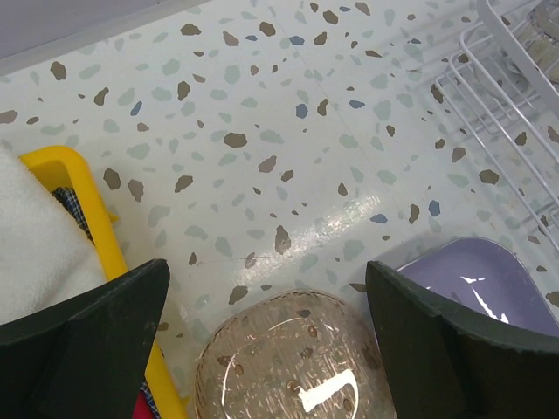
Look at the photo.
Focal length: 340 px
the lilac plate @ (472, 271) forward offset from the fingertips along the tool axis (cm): 8
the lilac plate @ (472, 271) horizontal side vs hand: right
